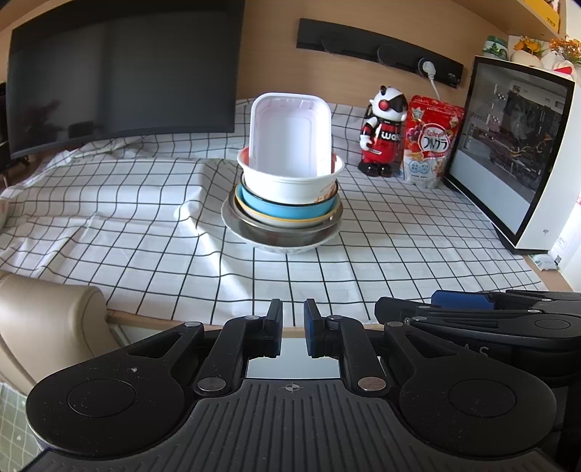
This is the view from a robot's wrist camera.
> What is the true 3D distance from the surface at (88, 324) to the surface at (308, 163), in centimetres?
37.0
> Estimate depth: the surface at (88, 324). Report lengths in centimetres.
21.3
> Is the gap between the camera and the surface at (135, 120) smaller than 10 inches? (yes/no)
no
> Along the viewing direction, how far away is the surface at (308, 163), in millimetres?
414
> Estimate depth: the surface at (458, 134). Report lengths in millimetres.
663
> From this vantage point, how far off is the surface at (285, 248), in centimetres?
36.2
